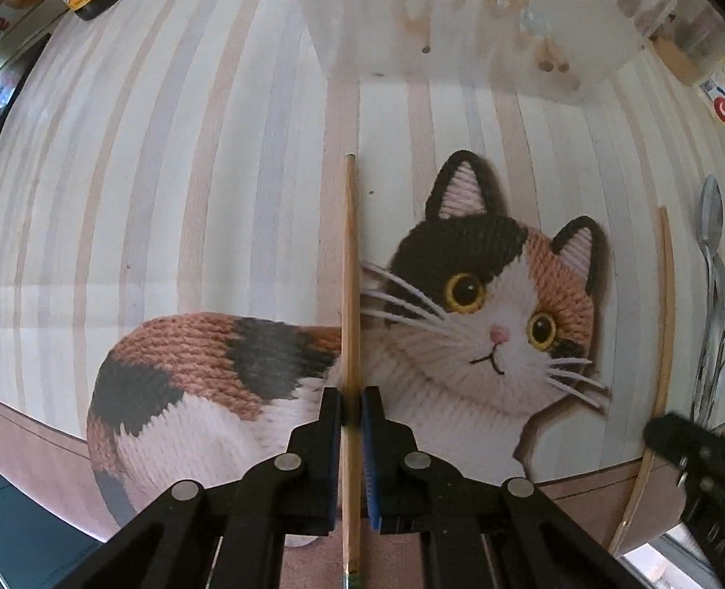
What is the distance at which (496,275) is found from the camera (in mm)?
128

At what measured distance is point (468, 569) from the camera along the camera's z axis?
0.040 m

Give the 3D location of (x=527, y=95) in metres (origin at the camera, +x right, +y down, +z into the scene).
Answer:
(0.086, -0.104, 0.135)

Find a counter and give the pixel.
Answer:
(236, 170)

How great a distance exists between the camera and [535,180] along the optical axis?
0.132m

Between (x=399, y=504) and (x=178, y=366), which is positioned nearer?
(x=399, y=504)

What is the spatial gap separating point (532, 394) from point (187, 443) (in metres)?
0.154

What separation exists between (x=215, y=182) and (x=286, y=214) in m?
0.039

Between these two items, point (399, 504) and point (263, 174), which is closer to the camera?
point (399, 504)

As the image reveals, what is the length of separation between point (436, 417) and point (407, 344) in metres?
0.032

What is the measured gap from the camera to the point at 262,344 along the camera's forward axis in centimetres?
12.7

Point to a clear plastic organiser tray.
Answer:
(481, 23)

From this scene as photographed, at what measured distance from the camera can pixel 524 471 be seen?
12.2 cm

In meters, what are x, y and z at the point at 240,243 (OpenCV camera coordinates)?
(-0.050, -0.022, 0.131)

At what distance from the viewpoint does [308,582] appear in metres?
0.117

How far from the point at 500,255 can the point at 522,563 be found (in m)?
0.113

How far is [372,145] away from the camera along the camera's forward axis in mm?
133

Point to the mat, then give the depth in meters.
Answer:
[454, 321], 0.127 meters

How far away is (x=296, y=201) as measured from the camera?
5.19 inches
